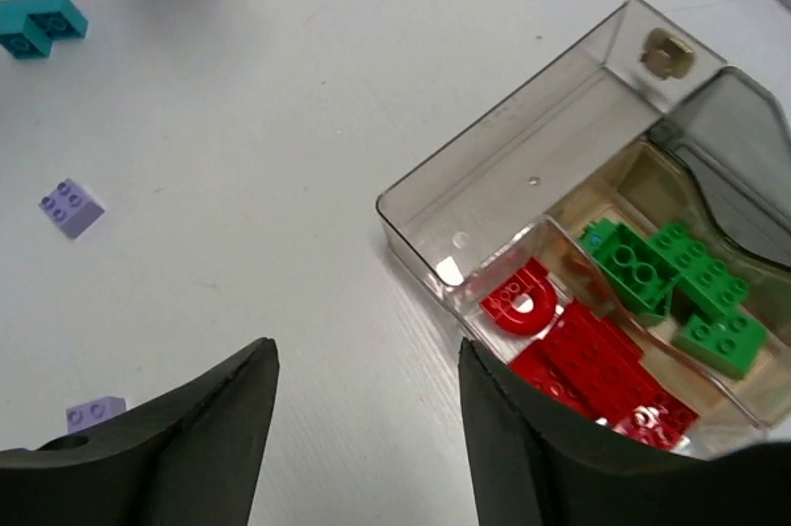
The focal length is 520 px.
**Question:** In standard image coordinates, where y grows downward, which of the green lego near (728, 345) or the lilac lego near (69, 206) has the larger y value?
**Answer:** the green lego

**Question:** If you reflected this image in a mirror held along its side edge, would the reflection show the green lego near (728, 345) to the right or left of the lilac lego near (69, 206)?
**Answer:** left

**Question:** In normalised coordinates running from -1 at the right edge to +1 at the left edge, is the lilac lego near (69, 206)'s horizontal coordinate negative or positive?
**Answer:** positive

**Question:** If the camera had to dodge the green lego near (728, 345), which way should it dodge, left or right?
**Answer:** left

